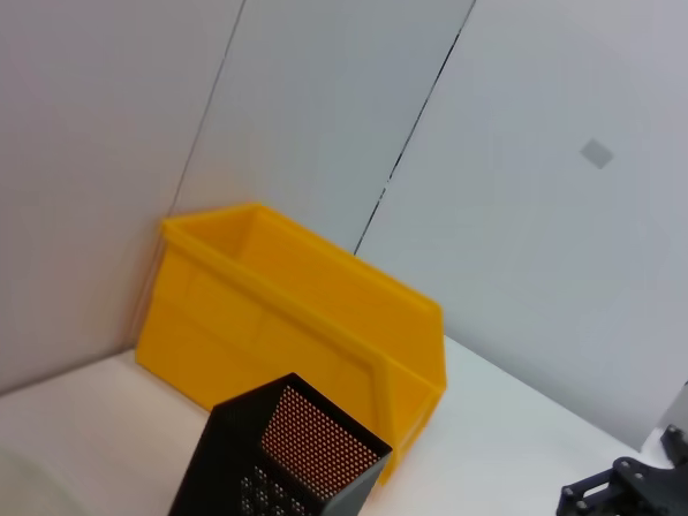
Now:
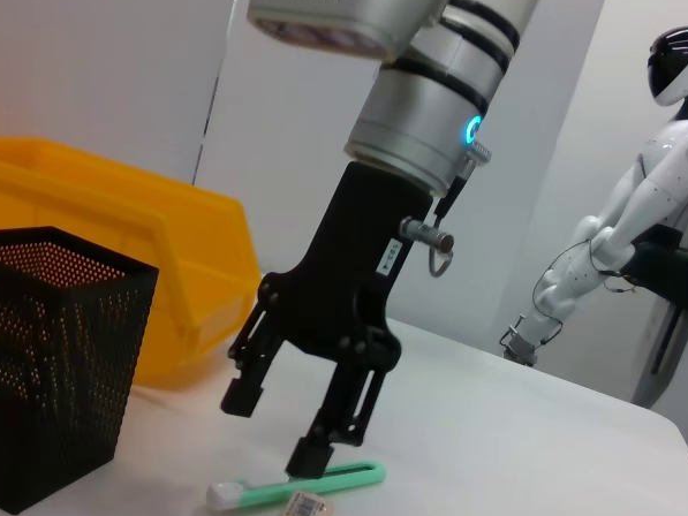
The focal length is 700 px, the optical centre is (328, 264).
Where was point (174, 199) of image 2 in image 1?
[376, 290]
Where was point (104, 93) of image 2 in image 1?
[318, 153]
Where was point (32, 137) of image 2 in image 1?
[253, 204]
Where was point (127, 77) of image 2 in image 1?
[340, 135]
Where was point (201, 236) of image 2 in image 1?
[395, 330]
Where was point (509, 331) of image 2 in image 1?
hidden
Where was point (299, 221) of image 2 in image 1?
[470, 278]
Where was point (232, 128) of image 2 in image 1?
[421, 173]
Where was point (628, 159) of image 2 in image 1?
out of view
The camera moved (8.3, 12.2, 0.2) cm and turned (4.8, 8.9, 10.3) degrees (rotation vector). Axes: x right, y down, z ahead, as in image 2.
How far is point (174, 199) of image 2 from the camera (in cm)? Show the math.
Same point in image 1: (376, 290)
Lens distortion: small
Without the rotation = (376, 290) rotated by (-4.8, -8.9, -10.3) degrees = (277, 350)
Parallax in y = 350 - 199 = 151 px
Pixels from centre = 350 - 264 = 86 px
Depth = (focal length * move down - pixels from centre * move ahead) / parallax = (700 * 12.2 - 86 * 0.2) / 151 = (8540 - 17.2) / 151 = 8522.8 / 151 = 56.4 cm
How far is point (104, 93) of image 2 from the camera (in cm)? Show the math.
Same point in image 1: (318, 153)
Lens distortion: small
Without the rotation = (318, 153) rotated by (-4.8, -8.9, -10.3) degrees = (195, 224)
Parallax in y = 224 - 93 = 131 px
Pixels from centre = 224 - 264 = -40 px
Depth = (focal length * move down - pixels from centre * move ahead) / parallax = (700 * 12.2 - (-40) * 0.2) / 131 = (8540 - (-8)) / 131 = 8548 / 131 = 65.3 cm
